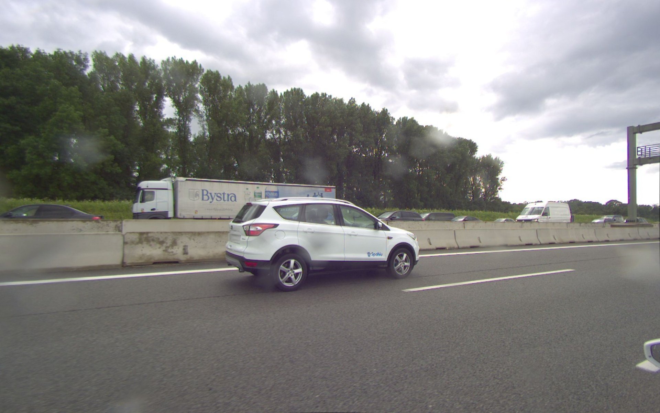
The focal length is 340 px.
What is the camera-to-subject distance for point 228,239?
563cm

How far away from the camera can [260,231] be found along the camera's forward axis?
594 cm

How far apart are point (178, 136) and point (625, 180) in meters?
75.4

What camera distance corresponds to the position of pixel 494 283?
7.36 meters

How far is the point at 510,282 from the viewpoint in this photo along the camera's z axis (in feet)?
24.0

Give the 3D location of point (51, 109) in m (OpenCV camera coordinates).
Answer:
(-48.43, -16.40, 58.27)

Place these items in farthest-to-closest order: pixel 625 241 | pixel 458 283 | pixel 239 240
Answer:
pixel 625 241, pixel 458 283, pixel 239 240

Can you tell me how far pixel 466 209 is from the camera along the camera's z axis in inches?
2940

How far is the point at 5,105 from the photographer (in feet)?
172

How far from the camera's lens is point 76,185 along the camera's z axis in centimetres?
6034

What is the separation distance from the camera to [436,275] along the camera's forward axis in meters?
7.81

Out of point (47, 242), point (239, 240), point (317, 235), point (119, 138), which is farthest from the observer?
point (119, 138)

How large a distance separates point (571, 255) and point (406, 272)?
769 centimetres

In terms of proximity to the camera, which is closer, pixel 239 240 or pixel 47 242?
pixel 239 240

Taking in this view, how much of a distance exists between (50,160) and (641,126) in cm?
7993

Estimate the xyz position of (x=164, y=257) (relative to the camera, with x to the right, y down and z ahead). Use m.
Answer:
(-2.63, 0.73, 5.30)

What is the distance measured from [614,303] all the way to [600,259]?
6893mm

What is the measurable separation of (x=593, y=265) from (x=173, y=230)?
36.1 feet

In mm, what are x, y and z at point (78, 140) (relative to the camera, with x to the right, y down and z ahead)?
(-47390, -12152, 63069)

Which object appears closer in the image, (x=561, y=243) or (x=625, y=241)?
(x=561, y=243)

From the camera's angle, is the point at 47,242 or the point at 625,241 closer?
the point at 47,242

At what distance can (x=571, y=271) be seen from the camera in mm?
8791

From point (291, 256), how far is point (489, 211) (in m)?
80.7
